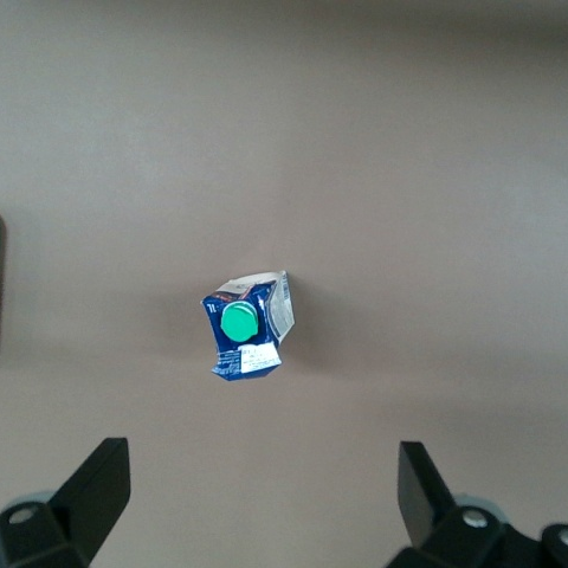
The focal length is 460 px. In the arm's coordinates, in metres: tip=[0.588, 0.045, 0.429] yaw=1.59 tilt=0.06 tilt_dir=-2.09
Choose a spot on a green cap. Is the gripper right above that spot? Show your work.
Green cap: at (239, 324)
Spot straight below the gripper: (303, 303)
Error right in the picture ≈ -0.052 m
Error up in the picture ≈ 0.004 m
Picture right, in the arm's axes = (cos(yaw), sin(yaw)) = (cos(1.59), sin(1.59)) = (-0.019, 1.000)
Picture up, in the arm's axes = (-sin(yaw), cos(yaw)) = (-1.000, -0.019)
Move = error right × picture right + error up × picture up = -0.052 × (-0.019, 1.000) + 0.004 × (-1.000, -0.019) = (-0.003, -0.052) m
Goal = tip + move = (0.588, 0.045) + (-0.003, -0.052) = (0.585, -0.007) m
Length of the move = √((-0.003)² + (-0.052)²) = 0.052 m
Lined up (within 0.02 m)? 0.052 ≥ 0.02, so no
